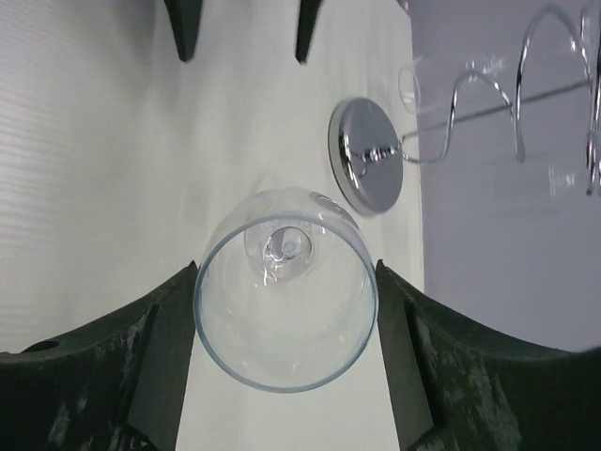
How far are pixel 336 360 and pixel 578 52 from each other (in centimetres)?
57.2

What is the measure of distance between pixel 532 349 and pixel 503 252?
0.513 meters

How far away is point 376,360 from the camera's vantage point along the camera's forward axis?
449 mm

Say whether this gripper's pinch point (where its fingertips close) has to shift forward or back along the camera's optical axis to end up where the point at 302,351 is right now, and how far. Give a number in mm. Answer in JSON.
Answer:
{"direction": "forward", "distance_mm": 22}

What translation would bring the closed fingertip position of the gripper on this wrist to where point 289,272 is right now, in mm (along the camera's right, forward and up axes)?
(-1, 52, -5)

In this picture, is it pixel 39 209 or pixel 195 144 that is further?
pixel 195 144

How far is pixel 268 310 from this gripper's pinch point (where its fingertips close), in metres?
0.046

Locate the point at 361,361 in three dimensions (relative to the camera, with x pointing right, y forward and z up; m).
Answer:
(0.067, 0.425, -0.154)

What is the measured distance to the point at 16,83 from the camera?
0.657 ft

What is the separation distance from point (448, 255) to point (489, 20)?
15.02 inches

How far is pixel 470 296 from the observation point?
0.539 metres

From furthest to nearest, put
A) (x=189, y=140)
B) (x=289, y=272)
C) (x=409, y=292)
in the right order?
(x=189, y=140) → (x=289, y=272) → (x=409, y=292)

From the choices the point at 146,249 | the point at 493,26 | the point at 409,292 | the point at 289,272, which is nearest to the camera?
the point at 409,292

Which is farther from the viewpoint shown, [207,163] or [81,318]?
[207,163]

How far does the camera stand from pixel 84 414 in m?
0.068

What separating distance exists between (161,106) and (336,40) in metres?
0.279

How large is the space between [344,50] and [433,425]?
47.0 cm

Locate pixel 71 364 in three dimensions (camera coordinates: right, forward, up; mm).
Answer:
(-41, 65, -24)

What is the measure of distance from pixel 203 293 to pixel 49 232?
0.395 feet

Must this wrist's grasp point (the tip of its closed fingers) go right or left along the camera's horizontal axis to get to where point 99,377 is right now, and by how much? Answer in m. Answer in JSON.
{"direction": "left", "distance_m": 0.035}

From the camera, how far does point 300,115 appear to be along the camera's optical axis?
1.268 feet

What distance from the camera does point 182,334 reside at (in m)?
0.123

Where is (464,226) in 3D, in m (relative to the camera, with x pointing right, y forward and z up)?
(0.248, 0.564, 0.001)

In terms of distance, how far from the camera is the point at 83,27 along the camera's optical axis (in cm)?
23.0

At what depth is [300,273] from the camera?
0.654ft

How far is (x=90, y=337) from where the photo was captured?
0.267ft

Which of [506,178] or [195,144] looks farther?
[506,178]
